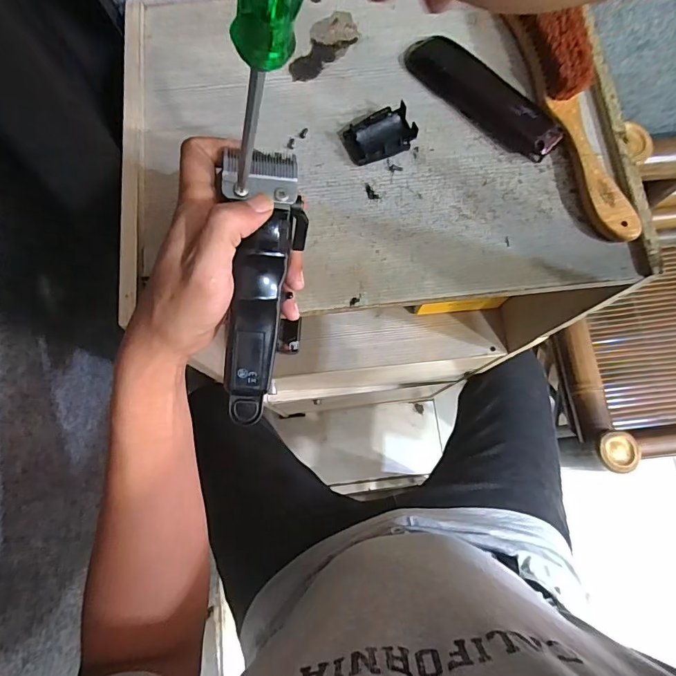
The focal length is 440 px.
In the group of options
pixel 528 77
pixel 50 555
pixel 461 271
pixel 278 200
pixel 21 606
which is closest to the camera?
pixel 278 200

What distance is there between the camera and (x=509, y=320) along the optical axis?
0.600m

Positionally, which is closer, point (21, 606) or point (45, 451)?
point (21, 606)

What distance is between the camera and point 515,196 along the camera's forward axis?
1.144 feet

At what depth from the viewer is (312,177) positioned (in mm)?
354

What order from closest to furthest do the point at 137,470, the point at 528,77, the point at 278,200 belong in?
the point at 278,200
the point at 137,470
the point at 528,77

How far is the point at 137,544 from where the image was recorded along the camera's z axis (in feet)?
1.024

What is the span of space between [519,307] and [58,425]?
1.979ft

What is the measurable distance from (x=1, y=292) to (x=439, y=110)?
0.477m

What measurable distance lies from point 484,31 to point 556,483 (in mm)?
569

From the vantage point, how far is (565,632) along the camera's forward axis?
316mm

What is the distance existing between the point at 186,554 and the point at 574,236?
379 millimetres

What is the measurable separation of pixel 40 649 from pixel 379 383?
0.612 metres

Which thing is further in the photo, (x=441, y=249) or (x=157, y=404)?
(x=441, y=249)

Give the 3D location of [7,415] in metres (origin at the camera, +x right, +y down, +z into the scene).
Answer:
(-0.346, 0.082, 0.465)

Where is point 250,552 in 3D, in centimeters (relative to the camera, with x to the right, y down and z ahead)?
(-11.4, 27.9, 57.5)

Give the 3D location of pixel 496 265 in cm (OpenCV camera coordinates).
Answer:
(11.9, -5.5, 33.4)

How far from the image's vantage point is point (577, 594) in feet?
1.648

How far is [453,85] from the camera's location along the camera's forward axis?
36.7cm

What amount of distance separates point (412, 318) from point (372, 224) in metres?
0.281

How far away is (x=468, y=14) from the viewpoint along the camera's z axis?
38.6cm

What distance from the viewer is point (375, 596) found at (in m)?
0.363
